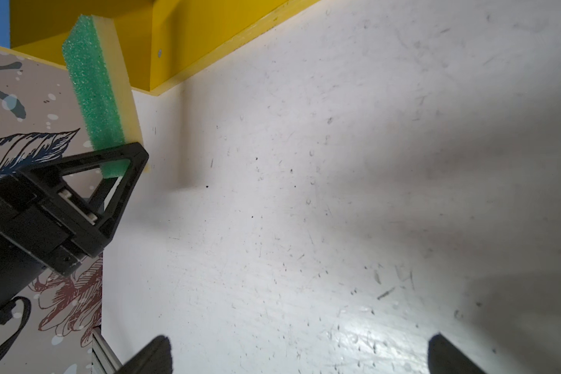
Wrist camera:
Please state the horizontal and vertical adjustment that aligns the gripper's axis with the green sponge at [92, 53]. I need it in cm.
left: 16.4, up: 9.5
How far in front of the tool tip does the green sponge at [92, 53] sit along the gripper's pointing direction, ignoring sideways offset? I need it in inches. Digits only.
6.5
